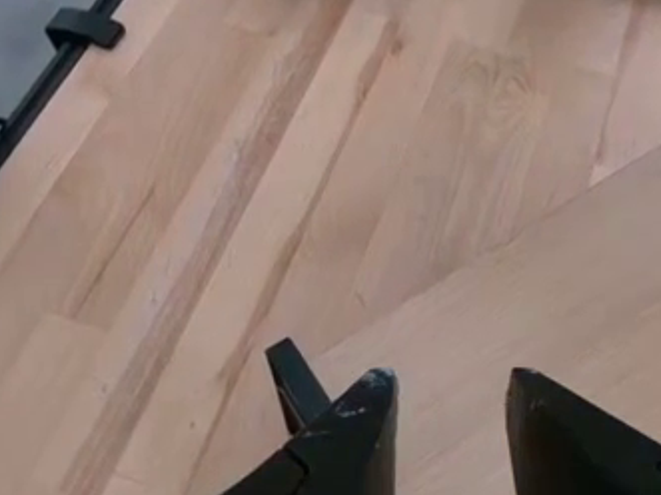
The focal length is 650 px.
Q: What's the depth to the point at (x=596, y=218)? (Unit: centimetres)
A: Approx. 32.2 cm.
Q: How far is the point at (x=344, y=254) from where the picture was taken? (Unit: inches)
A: Approx. 19.0 in.
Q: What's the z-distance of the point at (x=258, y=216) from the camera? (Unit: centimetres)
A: Approx. 50.1 cm.
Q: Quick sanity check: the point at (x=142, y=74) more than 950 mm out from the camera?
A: No.
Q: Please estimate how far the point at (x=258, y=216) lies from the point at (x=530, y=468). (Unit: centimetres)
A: Approx. 42.4 cm.
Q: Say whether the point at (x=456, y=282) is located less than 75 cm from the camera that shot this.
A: Yes.
